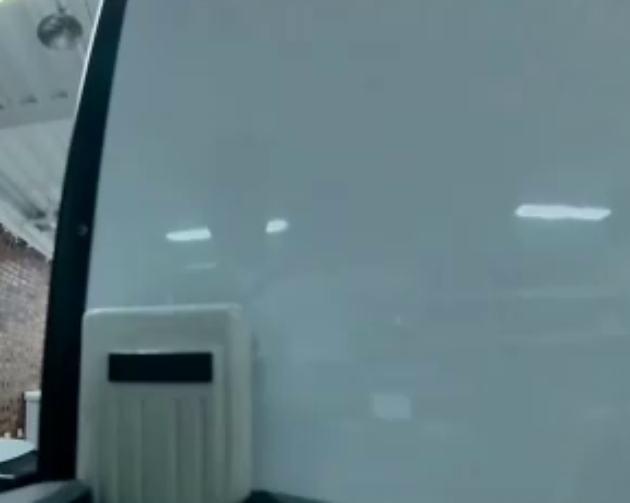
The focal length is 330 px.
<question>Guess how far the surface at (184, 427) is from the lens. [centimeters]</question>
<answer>7.7cm</answer>
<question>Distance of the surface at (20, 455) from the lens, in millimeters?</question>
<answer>1227mm</answer>
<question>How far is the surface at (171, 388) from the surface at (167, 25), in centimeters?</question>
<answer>20.8cm</answer>
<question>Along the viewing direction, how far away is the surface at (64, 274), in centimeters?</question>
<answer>10.6cm</answer>
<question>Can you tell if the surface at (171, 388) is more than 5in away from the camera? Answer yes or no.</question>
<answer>no</answer>
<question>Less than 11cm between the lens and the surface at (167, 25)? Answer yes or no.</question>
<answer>no</answer>
